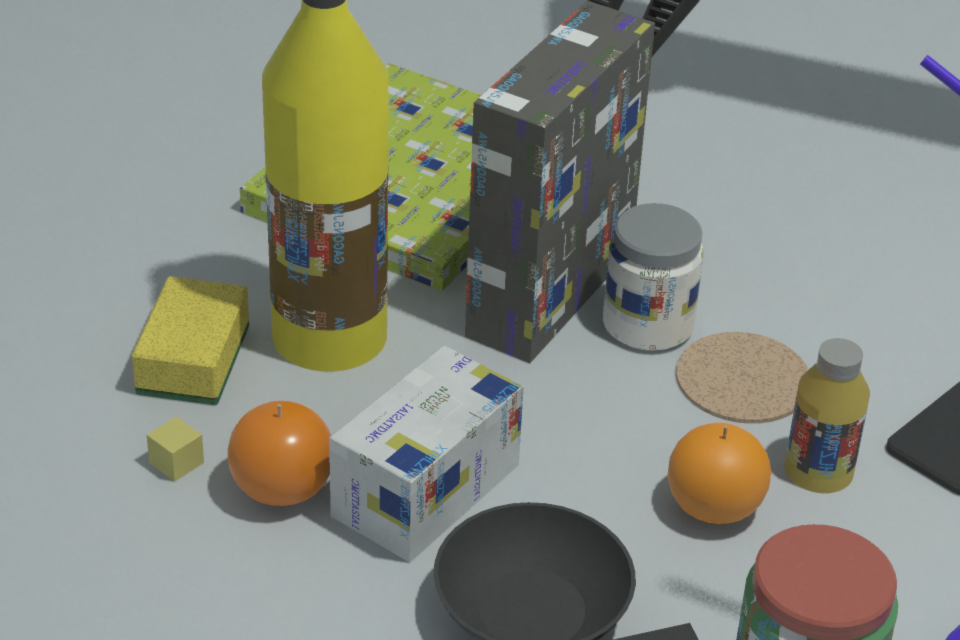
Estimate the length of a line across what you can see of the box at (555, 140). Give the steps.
Physical size: about 25.6 cm
Edge pixels: (534, 358), (568, 17)
Apparent size = sqrt((568 - 534)^2 + (358 - 17)^2) = 343 px
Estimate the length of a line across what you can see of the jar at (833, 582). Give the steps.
Physical size: about 8.6 cm
Edge pixels: (746, 582), (896, 582)
Apparent size = 896 - 746 = 150 px
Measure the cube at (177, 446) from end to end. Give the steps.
Physical size: about 4.2 cm
Edge pixels: (151, 464), (199, 433)
Apparent size = sqrt((199 - 151)^2 + (464 - 433)^2) = 57 px
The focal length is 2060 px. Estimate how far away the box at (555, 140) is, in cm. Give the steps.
Depth = focal length * physical size / apparent size = 2060 * 25.6 / 343 = 153.7 cm
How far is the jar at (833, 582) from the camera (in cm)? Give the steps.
Depth = focal length * physical size / apparent size = 2060 * 8.6 / 150 = 118.1 cm
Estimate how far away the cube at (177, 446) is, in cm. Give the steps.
Depth = focal length * physical size / apparent size = 2060 * 4.2 / 57 = 151.8 cm
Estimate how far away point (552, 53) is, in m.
1.495
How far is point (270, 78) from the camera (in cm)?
141.2
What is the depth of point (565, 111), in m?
1.443
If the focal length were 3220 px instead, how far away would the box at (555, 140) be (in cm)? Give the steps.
Depth = focal length * physical size / apparent size = 3220 * 25.6 / 343 = 240.3 cm
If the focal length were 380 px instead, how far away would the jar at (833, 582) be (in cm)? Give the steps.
Depth = focal length * physical size / apparent size = 380 * 8.6 / 150 = 21.8 cm
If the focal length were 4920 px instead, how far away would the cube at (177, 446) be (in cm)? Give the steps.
Depth = focal length * physical size / apparent size = 4920 * 4.2 / 57 = 362.5 cm
